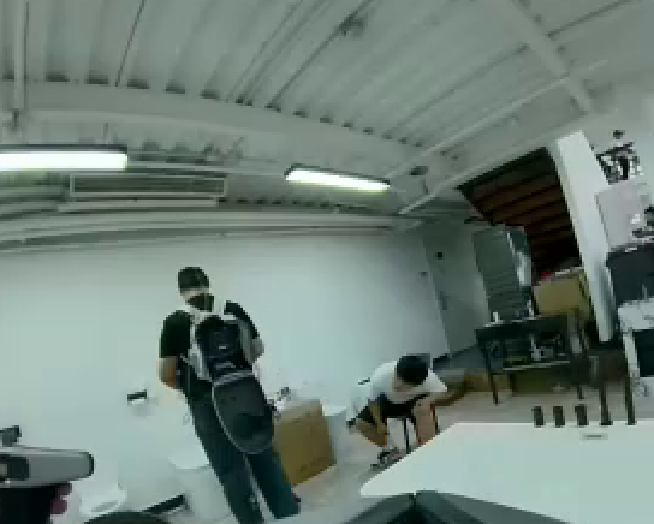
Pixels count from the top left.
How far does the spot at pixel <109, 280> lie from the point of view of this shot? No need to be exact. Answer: About 3.3 m.
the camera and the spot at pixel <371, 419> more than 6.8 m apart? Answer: No
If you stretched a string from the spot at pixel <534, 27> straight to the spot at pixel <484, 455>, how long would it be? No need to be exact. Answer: That's roughly 2.5 m.
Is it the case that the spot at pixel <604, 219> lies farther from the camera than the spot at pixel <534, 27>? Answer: Yes
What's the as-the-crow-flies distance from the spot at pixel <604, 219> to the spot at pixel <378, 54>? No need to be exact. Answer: The distance is about 3.7 m.
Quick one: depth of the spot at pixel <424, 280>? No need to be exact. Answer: I'd estimate 5.6 m.
